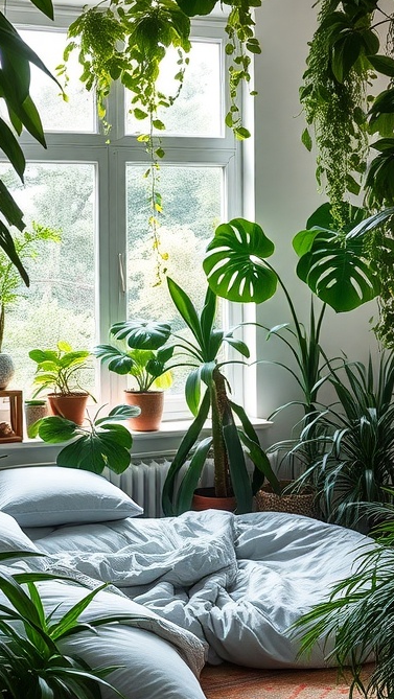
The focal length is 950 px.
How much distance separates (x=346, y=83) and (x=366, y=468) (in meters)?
1.75

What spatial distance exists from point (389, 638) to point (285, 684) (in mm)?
1197

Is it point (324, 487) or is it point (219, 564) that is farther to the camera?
point (324, 487)

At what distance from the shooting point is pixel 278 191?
15.4ft

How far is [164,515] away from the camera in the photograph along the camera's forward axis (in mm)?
4356

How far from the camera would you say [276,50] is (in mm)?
4618

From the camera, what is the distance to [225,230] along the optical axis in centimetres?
437

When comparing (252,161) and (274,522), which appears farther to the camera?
(252,161)

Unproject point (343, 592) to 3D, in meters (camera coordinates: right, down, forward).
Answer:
(0.50, 0.83, 3.33)

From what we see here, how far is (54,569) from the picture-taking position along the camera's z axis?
3.05m

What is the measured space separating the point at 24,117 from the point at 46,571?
214 cm

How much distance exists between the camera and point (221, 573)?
3.50 metres

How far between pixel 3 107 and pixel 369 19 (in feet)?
7.89

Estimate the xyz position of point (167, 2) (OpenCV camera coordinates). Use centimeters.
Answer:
(-10, -117, 317)

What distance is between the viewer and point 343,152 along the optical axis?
11.1ft

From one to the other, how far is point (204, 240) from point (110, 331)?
0.74 meters

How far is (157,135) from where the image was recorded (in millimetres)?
4608

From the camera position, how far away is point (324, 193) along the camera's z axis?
473 cm

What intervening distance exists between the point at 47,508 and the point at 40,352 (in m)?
0.90

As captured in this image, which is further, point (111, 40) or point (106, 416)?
point (106, 416)

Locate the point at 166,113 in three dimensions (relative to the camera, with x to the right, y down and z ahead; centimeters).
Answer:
(-15, -116, 464)
